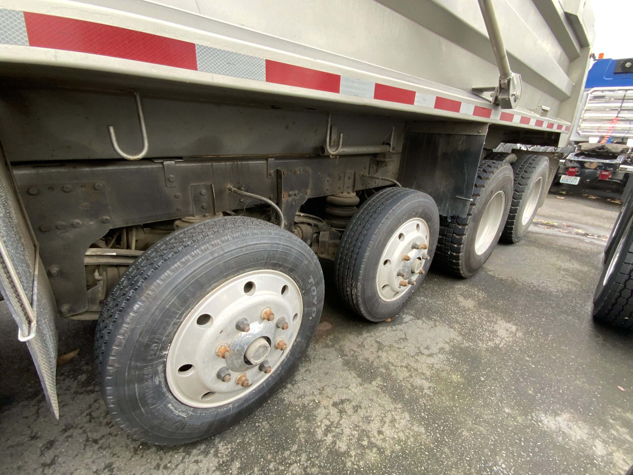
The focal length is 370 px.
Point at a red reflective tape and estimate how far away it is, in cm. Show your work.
Position in the image: (107, 40)
Opposite edges: (26, 26), (195, 57)
Apparent span = √((195 − 26)² + (57 − 26)²) = 172 px
Actual span ≈ 27.0 cm
Distance = focal length × actual span / apparent span = 370 × 27.0 / 172 = 58.1 cm
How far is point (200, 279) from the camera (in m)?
0.851
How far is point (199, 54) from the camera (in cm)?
68.1
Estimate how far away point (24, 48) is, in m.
0.535
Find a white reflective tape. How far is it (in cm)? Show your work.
Position in the image: (230, 63)
Opposite edges: (195, 56), (265, 71)
Apparent span = √((265 − 195)² + (71 − 56)²) = 72 px
Actual span ≈ 13.8 cm
Distance = focal length × actual span / apparent span = 370 × 13.8 / 72 = 70.9 cm
